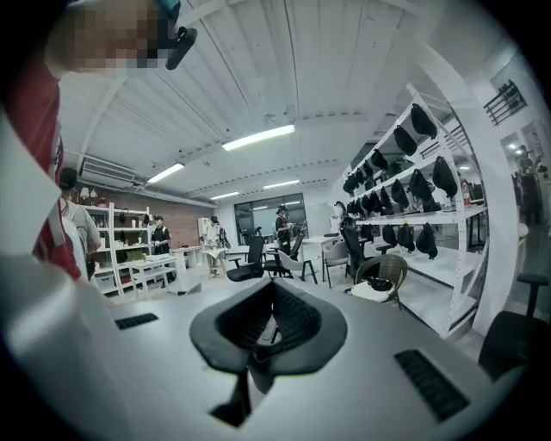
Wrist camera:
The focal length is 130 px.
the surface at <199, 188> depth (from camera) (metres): 4.36
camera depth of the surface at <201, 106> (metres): 1.39
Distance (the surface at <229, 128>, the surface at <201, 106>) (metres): 0.65
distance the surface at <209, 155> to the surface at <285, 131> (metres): 1.71
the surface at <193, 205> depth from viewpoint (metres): 4.77
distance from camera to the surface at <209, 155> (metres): 2.46
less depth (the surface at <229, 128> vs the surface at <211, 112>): surface at <211, 112>
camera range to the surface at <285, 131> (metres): 1.76
